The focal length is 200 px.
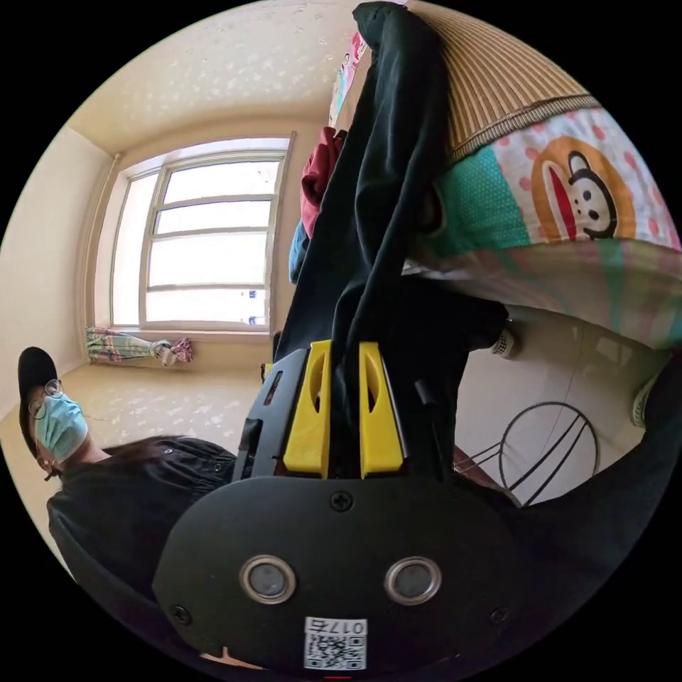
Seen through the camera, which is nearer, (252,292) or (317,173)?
(317,173)

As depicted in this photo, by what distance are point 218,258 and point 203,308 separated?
17.66 inches

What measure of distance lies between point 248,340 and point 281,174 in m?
1.388

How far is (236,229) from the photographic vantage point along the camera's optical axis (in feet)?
4.361

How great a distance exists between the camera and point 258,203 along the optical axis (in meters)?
1.334

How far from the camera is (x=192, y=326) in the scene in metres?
1.447

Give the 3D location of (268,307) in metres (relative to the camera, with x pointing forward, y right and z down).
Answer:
(1.473, -0.564, -0.321)

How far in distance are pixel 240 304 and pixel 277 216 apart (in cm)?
76.6

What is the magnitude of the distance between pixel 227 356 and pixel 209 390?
368mm

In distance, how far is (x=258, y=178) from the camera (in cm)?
129.2

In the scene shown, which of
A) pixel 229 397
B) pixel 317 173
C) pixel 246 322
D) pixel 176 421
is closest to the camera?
pixel 317 173

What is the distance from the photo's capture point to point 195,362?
1.419m

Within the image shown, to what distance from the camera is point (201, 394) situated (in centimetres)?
113.8

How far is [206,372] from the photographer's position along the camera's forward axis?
142.7cm

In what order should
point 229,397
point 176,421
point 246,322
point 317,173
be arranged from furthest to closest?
point 246,322 > point 229,397 > point 176,421 > point 317,173

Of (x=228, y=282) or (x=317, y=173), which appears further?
(x=228, y=282)

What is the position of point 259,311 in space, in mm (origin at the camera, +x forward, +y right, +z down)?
(1554, -670, -312)

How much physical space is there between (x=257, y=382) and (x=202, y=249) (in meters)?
1.240

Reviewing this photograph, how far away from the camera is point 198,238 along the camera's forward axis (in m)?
1.298

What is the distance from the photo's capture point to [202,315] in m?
1.472

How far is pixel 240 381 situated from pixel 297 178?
1657 millimetres

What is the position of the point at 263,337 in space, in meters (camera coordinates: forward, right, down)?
(1.512, -0.609, -0.096)

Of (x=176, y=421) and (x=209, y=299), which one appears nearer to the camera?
(x=176, y=421)
